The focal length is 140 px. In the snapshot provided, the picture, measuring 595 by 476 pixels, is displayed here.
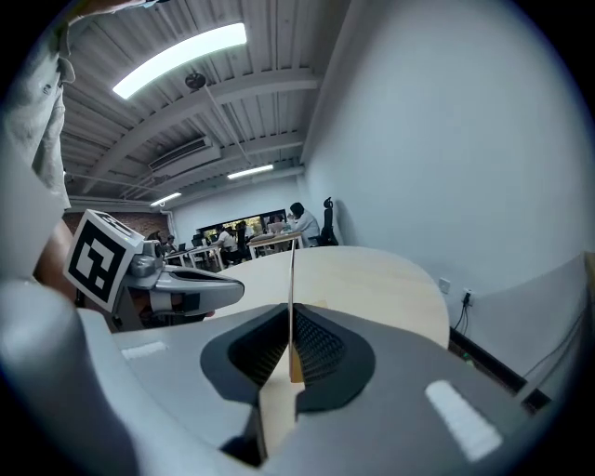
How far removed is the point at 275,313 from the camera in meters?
0.09

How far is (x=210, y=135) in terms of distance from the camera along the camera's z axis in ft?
6.78

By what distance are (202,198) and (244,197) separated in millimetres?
1448

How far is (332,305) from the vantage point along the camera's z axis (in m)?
0.34

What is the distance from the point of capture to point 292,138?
2700 mm

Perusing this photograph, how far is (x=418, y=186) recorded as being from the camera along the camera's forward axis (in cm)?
73.1

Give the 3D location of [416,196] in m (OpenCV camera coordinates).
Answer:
(0.838, -0.274, 0.778)

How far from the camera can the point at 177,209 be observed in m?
3.87

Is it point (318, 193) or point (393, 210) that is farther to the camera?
point (318, 193)

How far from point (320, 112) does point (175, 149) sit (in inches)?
105.57

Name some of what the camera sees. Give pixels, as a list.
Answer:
- card stand [291,295]

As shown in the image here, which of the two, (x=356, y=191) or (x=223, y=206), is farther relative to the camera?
(x=223, y=206)

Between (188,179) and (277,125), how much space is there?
2988mm

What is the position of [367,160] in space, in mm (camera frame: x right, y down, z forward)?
(707, -740, 1183)

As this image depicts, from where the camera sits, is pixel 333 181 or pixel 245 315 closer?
pixel 245 315

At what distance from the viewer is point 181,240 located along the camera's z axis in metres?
3.99

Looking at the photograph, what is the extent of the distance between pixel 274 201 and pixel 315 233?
2328 millimetres

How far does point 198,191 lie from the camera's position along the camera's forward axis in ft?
12.41
